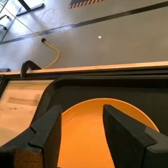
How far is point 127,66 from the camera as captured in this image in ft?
1.427

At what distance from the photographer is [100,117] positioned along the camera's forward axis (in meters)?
0.405

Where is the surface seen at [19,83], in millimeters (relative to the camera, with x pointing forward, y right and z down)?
(635, -246, -2)

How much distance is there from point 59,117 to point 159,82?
1.102ft

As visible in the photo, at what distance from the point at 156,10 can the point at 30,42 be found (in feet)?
5.645

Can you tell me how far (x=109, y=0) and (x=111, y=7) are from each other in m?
0.139

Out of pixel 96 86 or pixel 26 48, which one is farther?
pixel 26 48

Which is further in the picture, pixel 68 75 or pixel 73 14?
pixel 73 14

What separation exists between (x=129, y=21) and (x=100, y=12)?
0.456 m

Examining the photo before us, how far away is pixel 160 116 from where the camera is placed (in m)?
0.351

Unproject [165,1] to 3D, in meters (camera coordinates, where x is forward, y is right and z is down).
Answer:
(1.676, 0.766, -0.777)

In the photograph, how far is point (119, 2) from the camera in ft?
6.544

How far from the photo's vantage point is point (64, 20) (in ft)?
7.887

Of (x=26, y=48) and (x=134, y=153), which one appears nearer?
(x=134, y=153)

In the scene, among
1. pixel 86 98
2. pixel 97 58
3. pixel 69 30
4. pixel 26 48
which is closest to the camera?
pixel 86 98

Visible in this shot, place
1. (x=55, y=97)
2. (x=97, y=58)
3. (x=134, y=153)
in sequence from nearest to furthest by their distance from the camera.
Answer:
(x=134, y=153) → (x=55, y=97) → (x=97, y=58)

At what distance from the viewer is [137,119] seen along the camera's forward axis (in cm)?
34.6

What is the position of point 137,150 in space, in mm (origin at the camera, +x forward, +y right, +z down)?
(68, 20, 26)

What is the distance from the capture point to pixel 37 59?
2227 mm

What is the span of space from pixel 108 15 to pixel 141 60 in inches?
31.65

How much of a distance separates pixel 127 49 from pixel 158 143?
63.21 inches

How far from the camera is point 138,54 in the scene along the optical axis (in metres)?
1.507

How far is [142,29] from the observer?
5.341 ft
